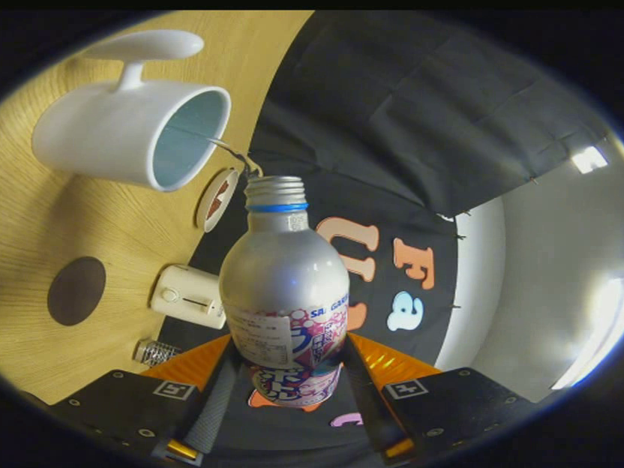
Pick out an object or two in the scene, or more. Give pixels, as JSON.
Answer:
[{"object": "wooden table", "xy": [1, 225]}]

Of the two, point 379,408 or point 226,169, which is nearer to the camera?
point 379,408

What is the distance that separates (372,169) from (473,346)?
70.51 inches

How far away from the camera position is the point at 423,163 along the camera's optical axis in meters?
0.922

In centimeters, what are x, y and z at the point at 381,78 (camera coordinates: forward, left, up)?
(60.9, -23.7, 57.0)

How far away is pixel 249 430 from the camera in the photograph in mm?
592

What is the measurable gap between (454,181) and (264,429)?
1.401 m

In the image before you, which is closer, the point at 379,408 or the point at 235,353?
the point at 379,408

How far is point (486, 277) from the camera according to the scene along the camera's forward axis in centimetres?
162.2

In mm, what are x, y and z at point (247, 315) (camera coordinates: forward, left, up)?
(99, 28, -41)

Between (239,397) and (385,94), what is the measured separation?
1.275 metres

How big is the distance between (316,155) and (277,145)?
0.570 ft

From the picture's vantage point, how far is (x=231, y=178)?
2.092 ft

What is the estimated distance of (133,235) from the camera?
10.25 inches

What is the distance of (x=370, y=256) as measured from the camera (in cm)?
103.2

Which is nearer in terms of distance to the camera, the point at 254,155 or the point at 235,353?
the point at 235,353

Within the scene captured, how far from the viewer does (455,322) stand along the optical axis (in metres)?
1.441

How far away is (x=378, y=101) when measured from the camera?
0.703m
